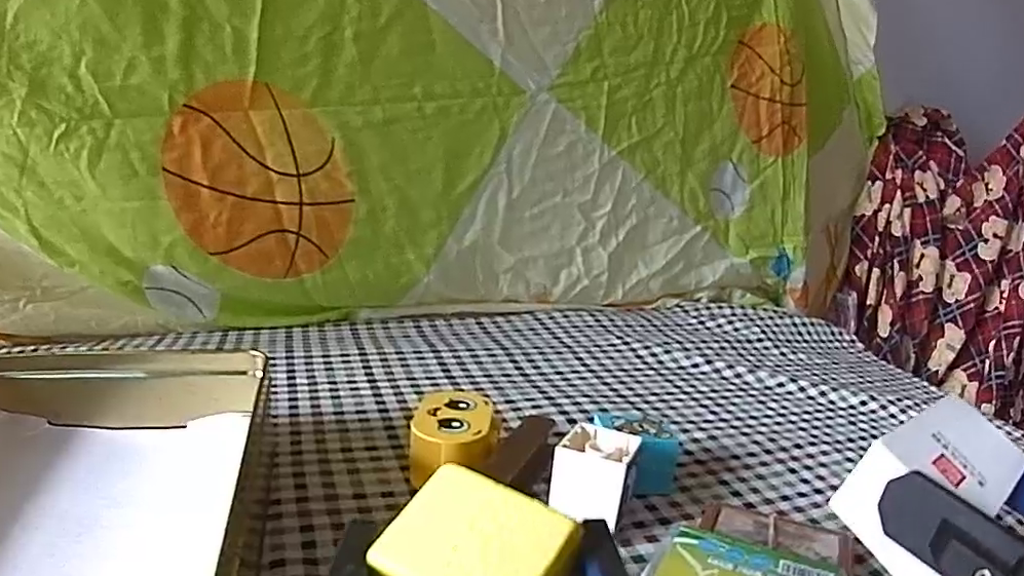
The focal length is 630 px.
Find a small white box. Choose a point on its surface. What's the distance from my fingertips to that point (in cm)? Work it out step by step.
Where the fingertips would meet: at (473, 541), depth ≈ 13.1 cm
Small white box: at (593, 462), depth ≈ 25.5 cm
Ahead = object depth - fingertip depth = 25.5 - 13.1 = 12.4 cm
Right of the fingertips ≈ 4.9 cm
Down from the fingertips ≈ 0.0 cm
Straight-line distance = √(ahead² + right² + down²) = √(12.4² + 4.9² + 0.0²) = 13.3 cm
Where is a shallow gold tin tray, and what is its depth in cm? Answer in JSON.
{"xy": [130, 392], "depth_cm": 31.4}
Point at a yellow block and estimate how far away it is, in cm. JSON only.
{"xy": [472, 564], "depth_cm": 9.9}
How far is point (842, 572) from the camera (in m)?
0.20
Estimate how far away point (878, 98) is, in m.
0.66
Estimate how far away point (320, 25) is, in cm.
41.5
